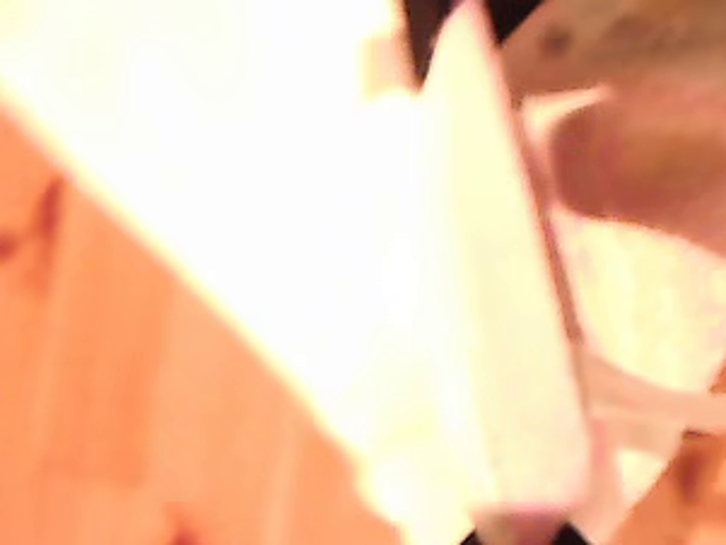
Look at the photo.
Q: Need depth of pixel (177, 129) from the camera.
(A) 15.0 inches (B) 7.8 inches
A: A
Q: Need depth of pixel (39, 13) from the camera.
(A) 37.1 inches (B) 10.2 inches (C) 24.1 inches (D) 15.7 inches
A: D
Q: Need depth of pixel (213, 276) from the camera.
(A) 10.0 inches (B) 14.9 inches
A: B
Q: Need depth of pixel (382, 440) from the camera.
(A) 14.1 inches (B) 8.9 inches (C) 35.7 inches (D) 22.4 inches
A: A
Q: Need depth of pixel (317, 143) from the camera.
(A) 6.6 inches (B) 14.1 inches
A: B
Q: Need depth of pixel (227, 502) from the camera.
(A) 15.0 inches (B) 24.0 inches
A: A
